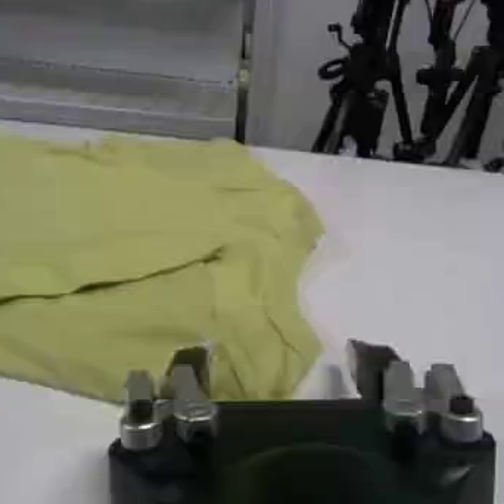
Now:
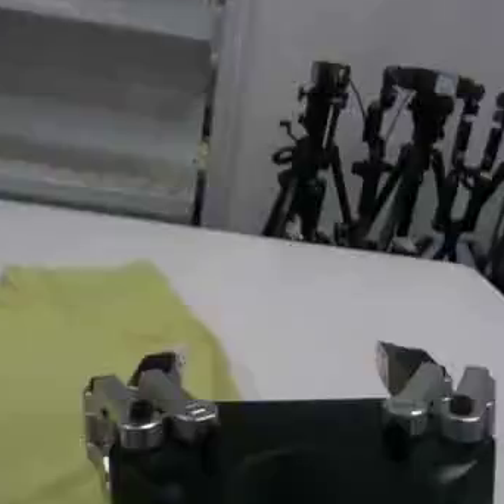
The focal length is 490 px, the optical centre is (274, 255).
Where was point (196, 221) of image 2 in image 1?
[240, 143]
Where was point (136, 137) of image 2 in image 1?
[165, 55]
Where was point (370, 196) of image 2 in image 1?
[437, 110]
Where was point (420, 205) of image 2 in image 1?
[492, 121]
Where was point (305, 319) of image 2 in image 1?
[403, 250]
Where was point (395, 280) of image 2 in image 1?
[500, 201]
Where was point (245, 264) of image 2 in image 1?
[312, 184]
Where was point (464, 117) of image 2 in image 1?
out of view
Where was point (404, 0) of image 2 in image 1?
out of view
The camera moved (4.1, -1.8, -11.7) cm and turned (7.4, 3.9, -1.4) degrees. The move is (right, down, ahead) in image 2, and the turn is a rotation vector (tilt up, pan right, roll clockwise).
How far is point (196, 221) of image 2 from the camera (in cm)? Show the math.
In image 1: (240, 143)
Lens distortion: small
Corrected for the turn = (240, 143) rotated by (-7.4, -3.9, 1.4) degrees = (209, 206)
Parallax in y = 206 - 221 = -15 px
Pixels from centre = 206 - 255 = -49 px
Depth = (focal length * move down - pixels from centre * move ahead) / parallax = (490 * (-1.8) - (-49) * (-11.7)) / (-15) = (-882 - 573.3) / (-15) = -1455.3 / (-15) = 97.0 cm
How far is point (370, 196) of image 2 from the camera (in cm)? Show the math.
In image 1: (437, 110)
Lens distortion: small
Corrected for the turn = (437, 110) rotated by (-7.4, -3.9, 1.4) degrees = (399, 182)
Parallax in x = 399 - 370 = 29 px
Pixels from centre = 399 - 274 = 125 px
Depth = (focal length * move right - pixels from centre * move ahead) / parallax = (490 * 4.1 - 125 * (-11.7)) / 29 = (2009 - (-1462.5)) / 29 = 3471.5 / 29 = 119.7 cm
